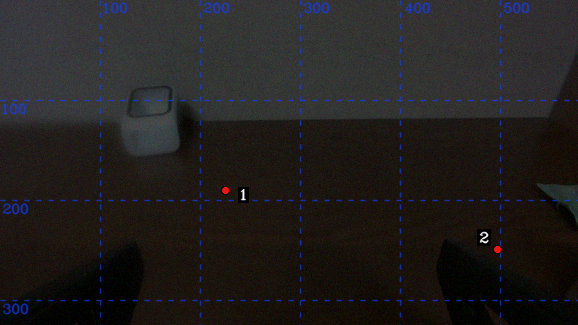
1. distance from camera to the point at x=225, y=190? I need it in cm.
~41.6 cm
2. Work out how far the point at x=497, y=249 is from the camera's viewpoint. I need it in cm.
~31.5 cm
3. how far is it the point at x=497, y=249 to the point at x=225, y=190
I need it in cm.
~33.6 cm
